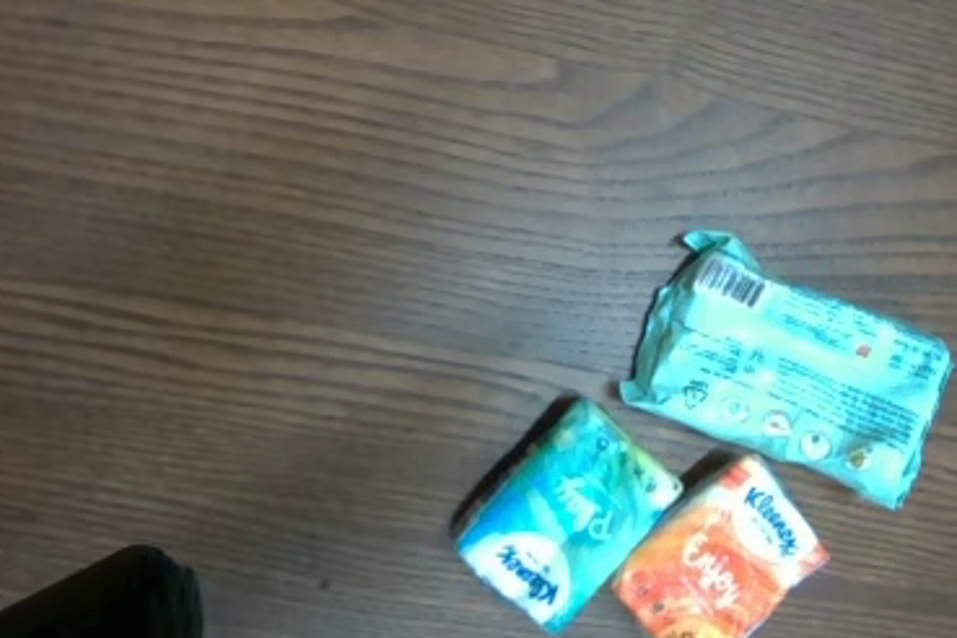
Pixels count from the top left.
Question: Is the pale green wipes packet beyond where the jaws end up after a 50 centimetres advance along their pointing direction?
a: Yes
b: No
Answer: b: No

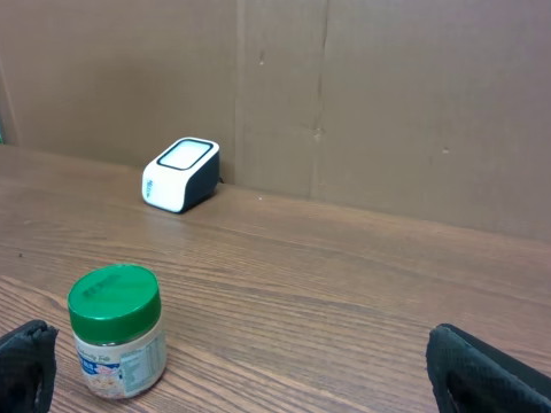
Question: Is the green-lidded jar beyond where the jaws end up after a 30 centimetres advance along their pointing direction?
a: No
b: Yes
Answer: a: No

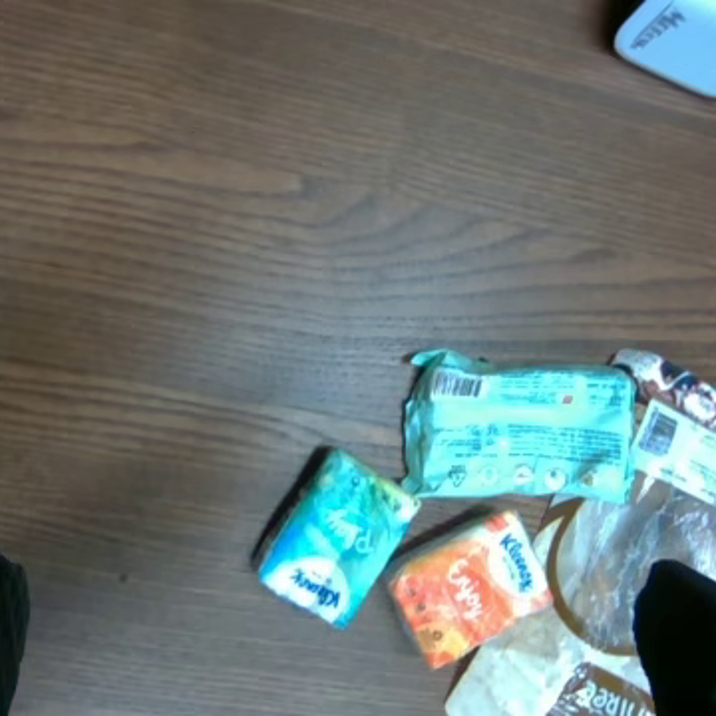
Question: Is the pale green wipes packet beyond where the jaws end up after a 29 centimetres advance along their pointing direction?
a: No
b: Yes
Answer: a: No

